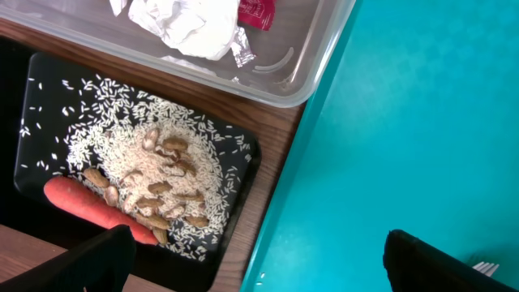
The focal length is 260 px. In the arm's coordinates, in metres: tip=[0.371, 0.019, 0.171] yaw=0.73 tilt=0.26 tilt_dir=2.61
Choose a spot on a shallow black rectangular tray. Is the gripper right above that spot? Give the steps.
Shallow black rectangular tray: pixel (29, 215)
Where the gripper would land: (274, 144)
Error right in the picture ≈ -0.276 m
Error up in the picture ≈ -0.088 m
Picture right, in the arm's axes = (cos(yaw), sin(yaw)) = (cos(0.73), sin(0.73)) = (0.745, 0.667)
Picture up, in the arm's axes = (-sin(yaw), cos(yaw)) = (-0.667, 0.745)
Move = error right * picture right + error up * picture up = -0.276 * (0.745, 0.667) + (-0.088) * (-0.667, 0.745) = (-0.147, -0.250) m
Target = tip + move = (0.371, 0.019) + (-0.147, -0.250) = (0.224, -0.231) m
Length of the move = sqrt((-0.147)^2 + (-0.250)^2) = 0.290 m
Lined up (within 0.02 m)? 0.290 >= 0.02, so no
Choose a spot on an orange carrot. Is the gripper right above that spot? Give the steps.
Orange carrot: pixel (69, 195)
Where the gripper would land: (274, 144)
Error right in the picture ≈ -0.216 m
Error up in the picture ≈ -0.057 m
Picture right, in the arm's axes = (cos(yaw), sin(yaw)) = (cos(0.73), sin(0.73)) = (0.745, 0.667)
Picture up, in the arm's axes = (-sin(yaw), cos(yaw)) = (-0.667, 0.745)
Move = error right * picture right + error up * picture up = -0.216 * (0.745, 0.667) + (-0.057) * (-0.667, 0.745) = (-0.123, -0.187) m
Target = tip + move = (0.371, 0.019) + (-0.123, -0.187) = (0.248, -0.168) m
Length of the move = sqrt((-0.123)^2 + (-0.187)^2) = 0.224 m
Lined up (within 0.02 m)? 0.224 >= 0.02, so no
